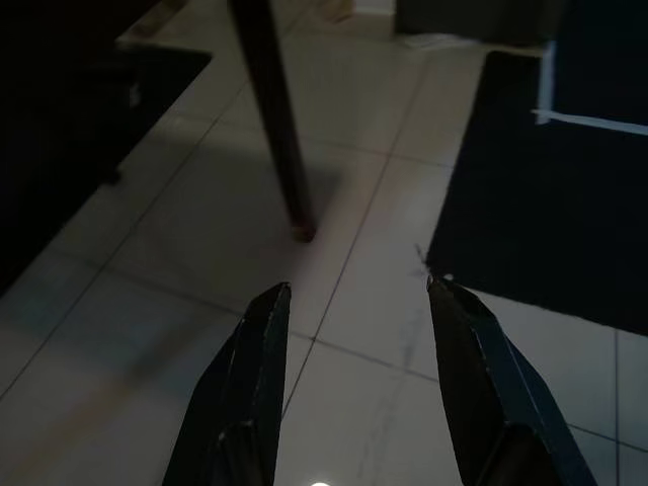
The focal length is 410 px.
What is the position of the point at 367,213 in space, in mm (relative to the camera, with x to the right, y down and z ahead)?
(95, -71, 975)

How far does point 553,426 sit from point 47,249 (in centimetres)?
122.1

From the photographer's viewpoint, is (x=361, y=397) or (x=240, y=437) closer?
(x=240, y=437)

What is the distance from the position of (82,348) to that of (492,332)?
0.985 m

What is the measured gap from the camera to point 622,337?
30.45 inches

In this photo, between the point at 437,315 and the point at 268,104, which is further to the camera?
the point at 268,104

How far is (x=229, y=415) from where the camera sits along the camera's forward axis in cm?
6.8

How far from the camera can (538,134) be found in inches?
42.32

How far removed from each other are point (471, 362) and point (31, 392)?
40.08 inches

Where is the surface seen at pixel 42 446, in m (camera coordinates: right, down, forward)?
(-0.549, 0.391, 0.799)

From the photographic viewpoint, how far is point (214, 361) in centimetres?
8.2

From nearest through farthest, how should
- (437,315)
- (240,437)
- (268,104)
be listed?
(240,437) < (437,315) < (268,104)

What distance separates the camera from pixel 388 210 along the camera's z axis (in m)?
0.968

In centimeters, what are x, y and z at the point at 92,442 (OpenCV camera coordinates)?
(-44.8, 38.3, 79.1)

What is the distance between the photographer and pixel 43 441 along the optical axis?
802 millimetres

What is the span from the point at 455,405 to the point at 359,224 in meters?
0.877

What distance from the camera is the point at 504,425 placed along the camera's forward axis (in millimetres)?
67

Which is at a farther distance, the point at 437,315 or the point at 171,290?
the point at 171,290

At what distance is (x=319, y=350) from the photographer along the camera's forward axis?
0.797m

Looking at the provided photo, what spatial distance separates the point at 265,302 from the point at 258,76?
0.599 m

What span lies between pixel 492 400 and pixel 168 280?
95.9 centimetres

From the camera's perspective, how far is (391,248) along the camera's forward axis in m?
0.906

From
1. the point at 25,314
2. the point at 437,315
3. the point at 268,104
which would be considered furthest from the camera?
the point at 25,314
